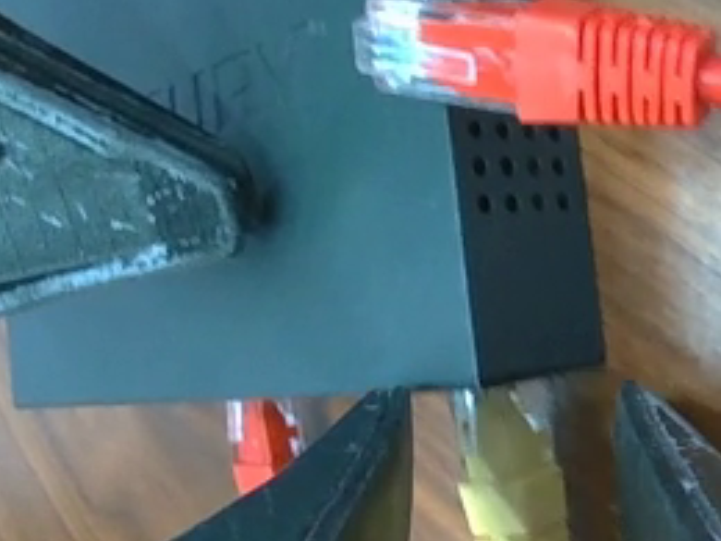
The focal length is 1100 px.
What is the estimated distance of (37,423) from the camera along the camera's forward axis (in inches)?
12.64

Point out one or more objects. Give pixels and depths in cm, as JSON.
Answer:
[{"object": "yellow plug", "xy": [514, 522], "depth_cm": 14.9}]

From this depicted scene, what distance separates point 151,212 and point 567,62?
0.236 ft

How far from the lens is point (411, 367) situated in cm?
14.8

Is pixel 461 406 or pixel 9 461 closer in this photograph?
pixel 461 406

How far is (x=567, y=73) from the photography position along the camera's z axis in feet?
0.397

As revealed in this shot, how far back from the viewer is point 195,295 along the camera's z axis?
0.193 metres

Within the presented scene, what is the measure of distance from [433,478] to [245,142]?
0.064 meters

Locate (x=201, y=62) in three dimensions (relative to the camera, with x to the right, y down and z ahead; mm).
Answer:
(-26, -34, 187)

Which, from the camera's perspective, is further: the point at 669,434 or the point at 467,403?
the point at 467,403

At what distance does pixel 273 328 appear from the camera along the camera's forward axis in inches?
6.87

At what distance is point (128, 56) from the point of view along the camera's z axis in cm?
20.7

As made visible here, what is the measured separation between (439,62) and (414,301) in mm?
33

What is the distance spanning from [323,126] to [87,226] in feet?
0.125

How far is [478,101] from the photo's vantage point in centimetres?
13.0

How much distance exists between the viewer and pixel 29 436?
32.7 cm

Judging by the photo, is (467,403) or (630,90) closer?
(630,90)

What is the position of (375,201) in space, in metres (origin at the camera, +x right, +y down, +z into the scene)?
(0.002, -0.010, 0.152)
